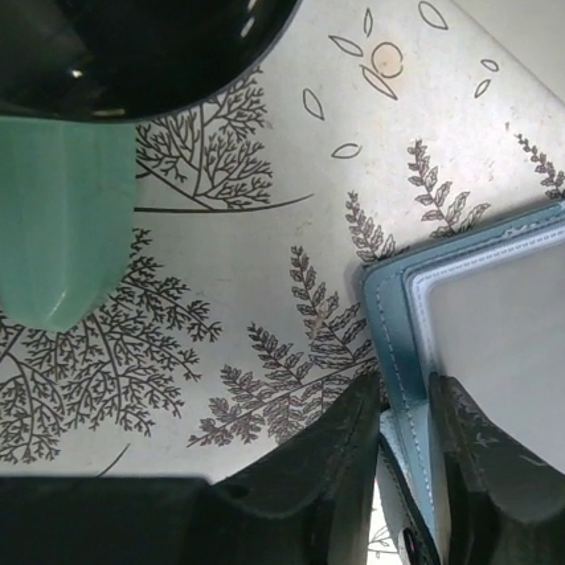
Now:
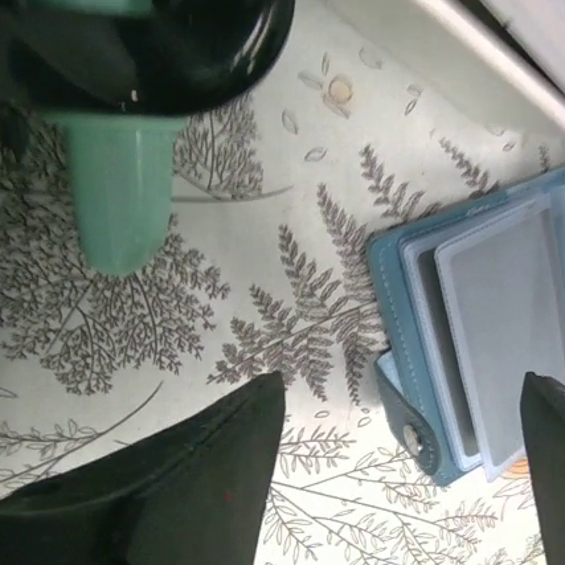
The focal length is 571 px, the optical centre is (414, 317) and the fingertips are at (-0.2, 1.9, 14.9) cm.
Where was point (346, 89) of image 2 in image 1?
[396, 58]
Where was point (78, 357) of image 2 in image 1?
[12, 417]
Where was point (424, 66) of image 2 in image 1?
[507, 31]
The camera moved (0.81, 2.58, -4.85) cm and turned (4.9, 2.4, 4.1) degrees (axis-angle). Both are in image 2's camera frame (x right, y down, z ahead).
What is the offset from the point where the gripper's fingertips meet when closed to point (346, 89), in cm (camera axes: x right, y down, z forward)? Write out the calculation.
Match in image 1: (396, 58)
Lens distortion: small
Without the rotation = (396, 58) rotated by (-4.9, -2.4, -4.1) degrees = (357, 117)
Parallax in y = 117 − 89 = 28 px
Pixels from centre = 117 − 317 = -200 px
Depth = (focal length × move down − pixels from centre × move ahead) ÷ parallax = (571 × 2.58 − (-200) × (-4.85)) ÷ 28 = (1473.18 − 970) ÷ 28 = 503.18 ÷ 28 = 18.0 cm
Right of the camera = (x − centre x) × depth ÷ focal length = (346 − 414) × 18.0 ÷ 571 = -2.1 cm
Down from the camera = (y − centre y) × depth ÷ focal length = (89 − 317) × 18.0 ÷ 571 = -7.2 cm
Offset = (right, down, depth) − fingertips = (-2.1, -7.2, 18.0) − (-0.2, 1.9, 14.9) = (-1.9, -9.1, 3.1) cm
Between the fingers? no
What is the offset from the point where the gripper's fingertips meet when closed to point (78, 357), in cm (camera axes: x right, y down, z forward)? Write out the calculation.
Match in image 1: (12, 417)
Lens distortion: small
Without the rotation = (12, 417) rotated by (-4.9, -2.4, -4.1) degrees = (-24, 503)
Parallax in y = 503 − 357 = 146 px
Pixels from centre = 503 − 317 = 186 px
Depth = (focal length × move down − pixels from centre × move ahead) ÷ parallax = (571 × 2.58 − 186 × (-4.85)) ÷ 146 = (1473.18 − (-902.1)) ÷ 146 = 2375.28 ÷ 146 = 16.3 cm
Right of the camera = (x − centre x) × depth ÷ focal length = (78 − 414) × 16.3 ÷ 571 = -9.6 cm
Down from the camera = (y − centre y) × depth ÷ focal length = (357 − 317) × 16.3 ÷ 571 = 1.1 cm
Offset = (right, down, depth) − fingertips = (-9.6, 1.1, 16.3) − (-0.2, 1.9, 14.9) = (-9.4, -0.8, 1.4) cm
Between the fingers? no
